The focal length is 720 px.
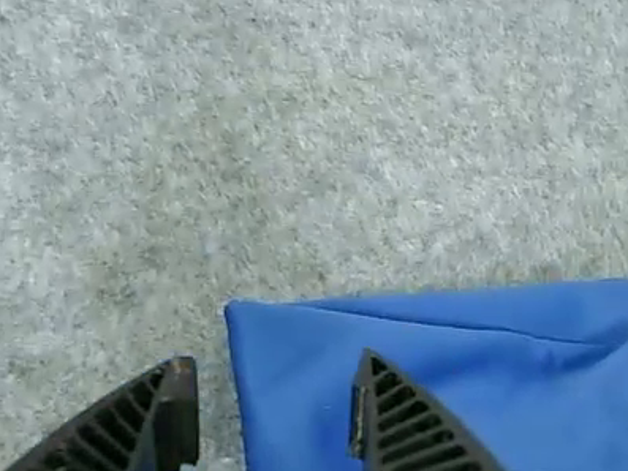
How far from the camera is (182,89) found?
0.255 m

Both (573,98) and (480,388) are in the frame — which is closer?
(480,388)

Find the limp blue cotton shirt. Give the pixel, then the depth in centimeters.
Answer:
[529, 399], 22.7 centimeters

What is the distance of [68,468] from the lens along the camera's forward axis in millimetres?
97

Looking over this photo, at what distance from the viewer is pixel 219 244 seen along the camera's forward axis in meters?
0.237

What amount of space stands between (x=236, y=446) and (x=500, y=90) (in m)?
0.190

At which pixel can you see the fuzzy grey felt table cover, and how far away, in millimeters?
[52, 128], 230 millimeters

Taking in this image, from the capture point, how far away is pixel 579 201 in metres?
0.306

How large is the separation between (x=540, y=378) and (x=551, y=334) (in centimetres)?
1.5

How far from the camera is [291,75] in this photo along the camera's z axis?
277 mm

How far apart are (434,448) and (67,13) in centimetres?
20.9

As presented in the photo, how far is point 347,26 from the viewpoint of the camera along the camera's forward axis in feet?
0.979

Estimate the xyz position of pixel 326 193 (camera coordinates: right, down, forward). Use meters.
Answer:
(0.004, -0.015, 0.261)

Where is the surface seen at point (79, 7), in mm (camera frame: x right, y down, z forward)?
(-83, -82, 253)

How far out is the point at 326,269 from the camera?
248mm

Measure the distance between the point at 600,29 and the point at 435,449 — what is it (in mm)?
303

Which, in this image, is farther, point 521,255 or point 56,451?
point 521,255

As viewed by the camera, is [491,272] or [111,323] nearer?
[111,323]

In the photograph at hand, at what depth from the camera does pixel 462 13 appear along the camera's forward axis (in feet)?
1.074
